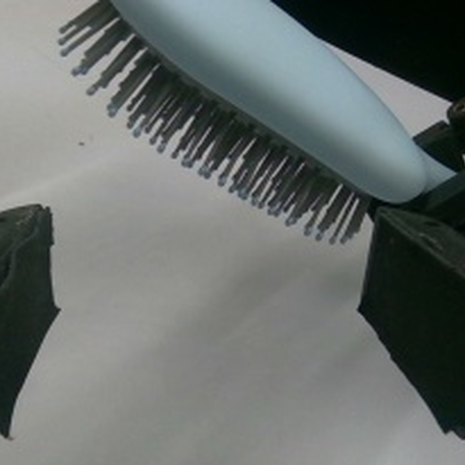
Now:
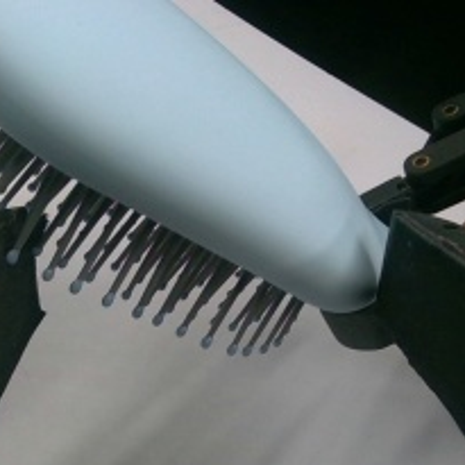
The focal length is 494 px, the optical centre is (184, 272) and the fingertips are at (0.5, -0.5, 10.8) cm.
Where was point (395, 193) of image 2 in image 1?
[438, 133]
